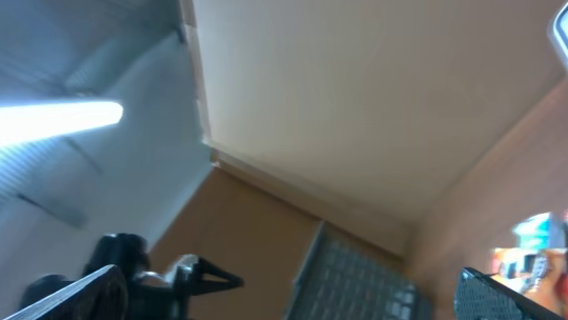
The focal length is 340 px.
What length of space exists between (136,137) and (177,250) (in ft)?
7.92

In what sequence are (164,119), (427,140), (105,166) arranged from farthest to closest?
1. (164,119)
2. (105,166)
3. (427,140)

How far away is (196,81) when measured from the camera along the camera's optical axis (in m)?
1.06

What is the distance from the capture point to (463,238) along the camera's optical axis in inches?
27.30

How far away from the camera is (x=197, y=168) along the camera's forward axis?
3.84 m

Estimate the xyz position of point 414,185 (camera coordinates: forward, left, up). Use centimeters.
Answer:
(96.2, -37.2, -7.3)

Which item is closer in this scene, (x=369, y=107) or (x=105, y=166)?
(x=369, y=107)

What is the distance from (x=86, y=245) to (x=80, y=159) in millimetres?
817

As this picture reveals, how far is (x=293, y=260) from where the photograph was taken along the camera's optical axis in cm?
110.0

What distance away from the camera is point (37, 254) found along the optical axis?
275.4 cm

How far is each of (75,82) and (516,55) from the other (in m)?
2.86

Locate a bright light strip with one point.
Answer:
(41, 123)

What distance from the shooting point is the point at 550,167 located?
492mm

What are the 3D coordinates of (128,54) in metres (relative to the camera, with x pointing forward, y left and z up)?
(2.874, 1.305, 0.890)

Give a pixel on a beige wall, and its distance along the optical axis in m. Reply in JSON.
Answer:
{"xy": [379, 84], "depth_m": 0.757}

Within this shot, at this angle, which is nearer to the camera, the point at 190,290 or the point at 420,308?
the point at 190,290

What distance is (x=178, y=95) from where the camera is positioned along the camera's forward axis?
3.40 m

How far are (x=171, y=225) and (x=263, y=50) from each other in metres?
0.61

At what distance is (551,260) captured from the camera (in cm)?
35.1
